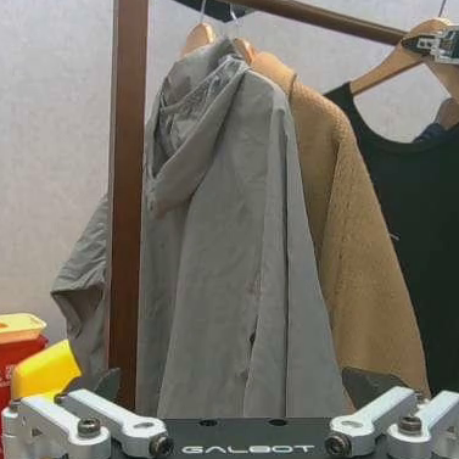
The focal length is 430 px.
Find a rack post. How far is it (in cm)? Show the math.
Location: (130, 154)
Edge pixels: (109, 187), (141, 188)
Apparent span = √((141 − 109)² + (188 − 187)²) = 32 px
Physical span ≈ 4.5 cm
Depth = focal length × physical span ÷ apparent span = 430 × 4.5 ÷ 32 = 60.5 cm
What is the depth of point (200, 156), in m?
0.532
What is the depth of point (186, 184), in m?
0.560
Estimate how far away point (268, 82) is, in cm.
44.8
